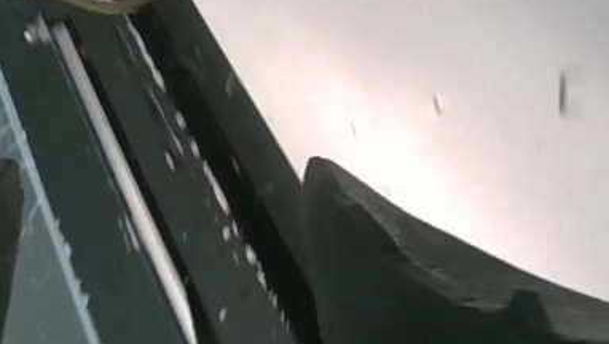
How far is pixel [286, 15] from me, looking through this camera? Roughly 0.319m
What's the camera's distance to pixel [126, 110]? Roughly 0.377m
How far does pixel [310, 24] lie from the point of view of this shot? Roughly 0.312m
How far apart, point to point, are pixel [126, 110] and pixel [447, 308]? Roughly 0.323m
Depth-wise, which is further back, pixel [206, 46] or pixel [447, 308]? Pixel [206, 46]
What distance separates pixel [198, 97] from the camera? Roughly 0.350m
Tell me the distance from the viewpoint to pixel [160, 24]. Roughly 0.369m
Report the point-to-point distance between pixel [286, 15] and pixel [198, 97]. Roughly 0.066m
